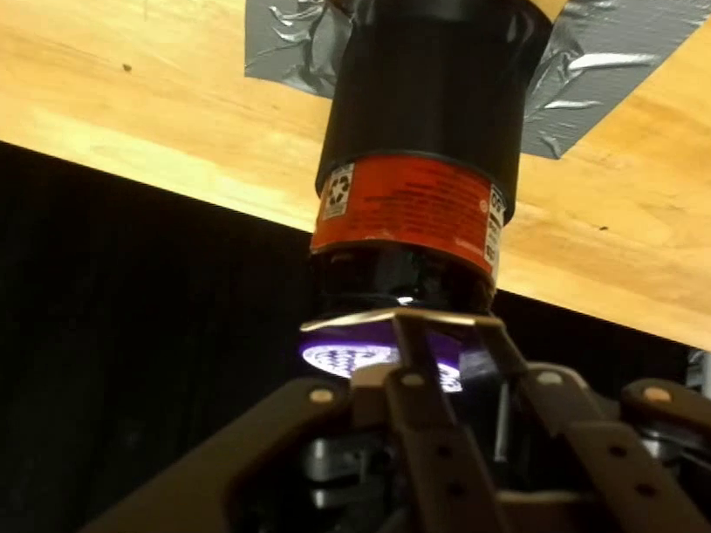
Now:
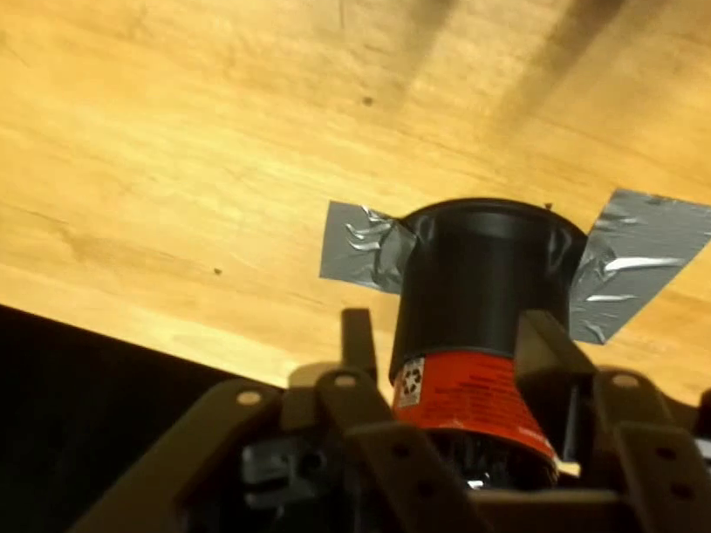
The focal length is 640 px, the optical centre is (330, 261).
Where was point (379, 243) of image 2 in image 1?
[311, 33]
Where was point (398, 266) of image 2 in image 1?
[332, 63]
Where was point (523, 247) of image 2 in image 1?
[478, 35]
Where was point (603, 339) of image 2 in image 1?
[558, 153]
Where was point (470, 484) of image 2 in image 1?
[396, 303]
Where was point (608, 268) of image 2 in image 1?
[573, 66]
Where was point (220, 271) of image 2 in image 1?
[130, 68]
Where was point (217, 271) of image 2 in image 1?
[127, 68]
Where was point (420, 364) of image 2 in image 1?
[349, 170]
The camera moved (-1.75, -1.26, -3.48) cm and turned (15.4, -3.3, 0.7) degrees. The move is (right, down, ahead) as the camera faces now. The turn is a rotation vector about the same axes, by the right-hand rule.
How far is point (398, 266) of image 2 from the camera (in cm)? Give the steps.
Match in image 1: (332, 63)
Lens distortion: small
Without the rotation = (332, 63) rotated by (-15.4, 3.3, -0.7) degrees = (367, 241)
Shift in x = 367 - 398 = -31 px
Pixels from centre = 367 - 330 = 37 px
Depth = (focal length × move right - pixels from centre × move ahead) / shift = (640 × (-1.75) - 37 × (-3.48)) / (-31) = (-1120 - (-128.76)) / (-31) = -991.24 / (-31) = 32.0 cm
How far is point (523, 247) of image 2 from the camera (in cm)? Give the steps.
Match in image 1: (478, 35)
Lens distortion: small
Without the rotation = (478, 35) rotated by (-15.4, 3.3, -0.7) degrees = (507, 212)
Shift in y = 212 - 247 = -35 px
Pixels from centre = 212 - 261 = -49 px
Depth = (focal length × move down - pixels from centre × move ahead) / shift = (640 × (-1.26) - (-49) × (-3.48)) / (-35) = (-806.4 - 170.52) / (-35) = -976.92 / (-35) = 27.9 cm
